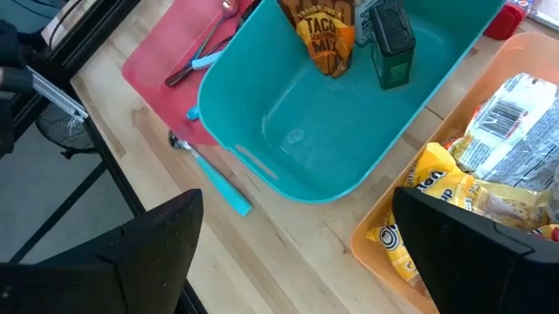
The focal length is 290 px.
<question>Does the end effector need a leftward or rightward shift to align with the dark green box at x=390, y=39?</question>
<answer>Right.</answer>
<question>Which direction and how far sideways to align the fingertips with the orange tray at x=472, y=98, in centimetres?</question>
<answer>Right: 17 cm.</answer>
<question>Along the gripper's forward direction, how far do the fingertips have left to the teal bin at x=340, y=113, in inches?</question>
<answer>Approx. 10 in.</answer>
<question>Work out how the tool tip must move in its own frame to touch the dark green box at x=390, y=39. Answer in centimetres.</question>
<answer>Right: 10 cm; up: 6 cm; forward: 20 cm.</answer>
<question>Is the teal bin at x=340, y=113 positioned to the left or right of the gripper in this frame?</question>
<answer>Right.</answer>
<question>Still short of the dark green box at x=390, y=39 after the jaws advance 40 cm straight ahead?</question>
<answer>No.</answer>
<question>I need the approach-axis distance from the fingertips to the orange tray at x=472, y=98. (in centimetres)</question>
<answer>Approx. 17 cm.</answer>
